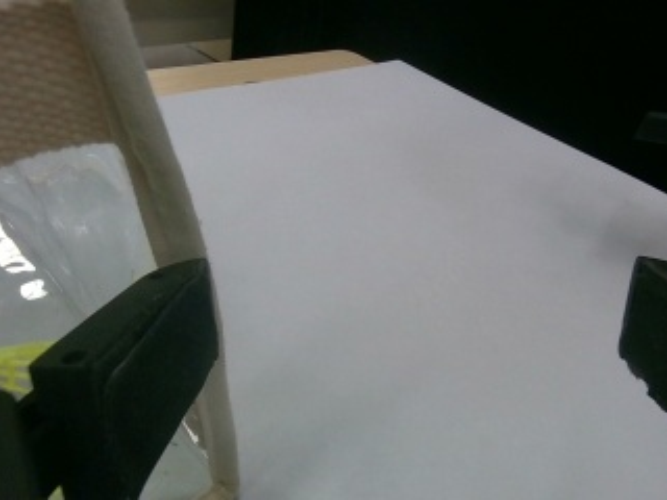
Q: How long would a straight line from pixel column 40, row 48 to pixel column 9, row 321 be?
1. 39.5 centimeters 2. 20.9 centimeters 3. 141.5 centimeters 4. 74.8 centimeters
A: 2
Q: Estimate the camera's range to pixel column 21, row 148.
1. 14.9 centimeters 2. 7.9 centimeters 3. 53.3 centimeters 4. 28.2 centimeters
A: 2
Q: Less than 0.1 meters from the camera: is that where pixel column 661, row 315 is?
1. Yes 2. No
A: 1
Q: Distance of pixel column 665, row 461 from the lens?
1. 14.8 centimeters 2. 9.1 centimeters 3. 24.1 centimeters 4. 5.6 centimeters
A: 3
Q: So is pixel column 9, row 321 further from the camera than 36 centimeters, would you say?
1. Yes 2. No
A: 2
